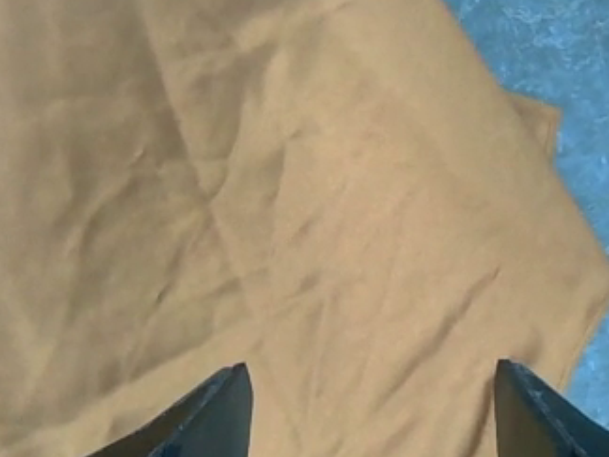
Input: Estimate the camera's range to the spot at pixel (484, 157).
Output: approximately 40.5 cm
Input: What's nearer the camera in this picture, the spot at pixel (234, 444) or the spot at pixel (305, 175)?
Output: the spot at pixel (234, 444)
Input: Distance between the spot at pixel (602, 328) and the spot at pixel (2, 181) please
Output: approximately 34.1 cm
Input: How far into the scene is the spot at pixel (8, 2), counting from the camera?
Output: approximately 31.1 cm
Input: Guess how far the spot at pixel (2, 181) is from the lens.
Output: approximately 30.7 cm
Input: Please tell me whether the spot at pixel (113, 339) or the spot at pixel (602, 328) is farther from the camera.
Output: the spot at pixel (602, 328)
